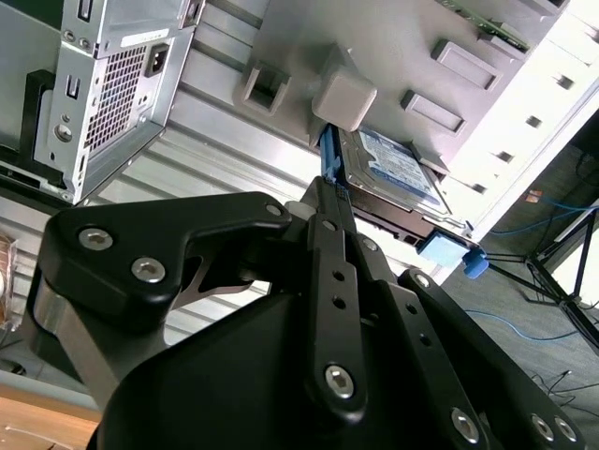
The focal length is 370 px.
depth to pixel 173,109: 36 cm
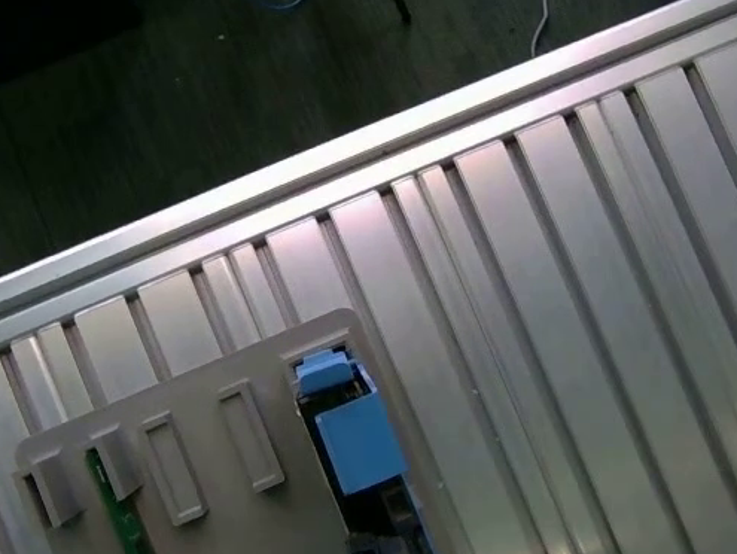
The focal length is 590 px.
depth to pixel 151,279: 33 cm
